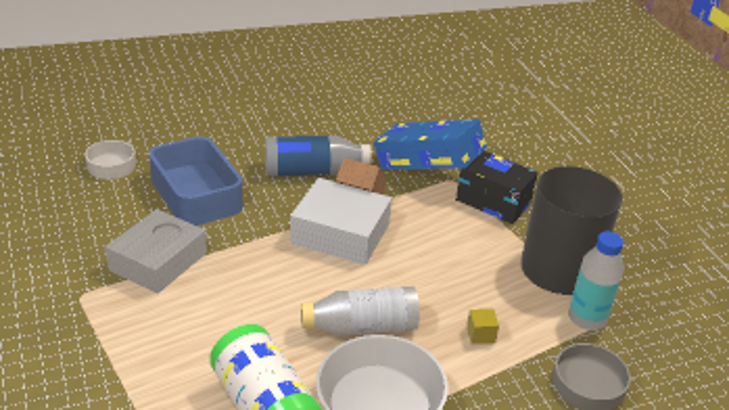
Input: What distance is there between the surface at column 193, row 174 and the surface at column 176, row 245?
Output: 20.1 centimetres
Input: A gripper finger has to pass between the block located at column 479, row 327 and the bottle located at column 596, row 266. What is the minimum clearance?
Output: 10.6 centimetres
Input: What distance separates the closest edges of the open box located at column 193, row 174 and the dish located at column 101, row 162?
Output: 3.1 centimetres
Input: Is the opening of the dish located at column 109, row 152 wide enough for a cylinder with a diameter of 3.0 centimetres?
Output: yes
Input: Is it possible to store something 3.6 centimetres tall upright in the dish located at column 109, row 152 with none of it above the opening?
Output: no
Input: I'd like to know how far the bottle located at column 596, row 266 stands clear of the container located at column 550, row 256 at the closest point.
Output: 1.5 centimetres
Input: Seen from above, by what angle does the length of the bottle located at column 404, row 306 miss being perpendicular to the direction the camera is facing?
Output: 9 degrees
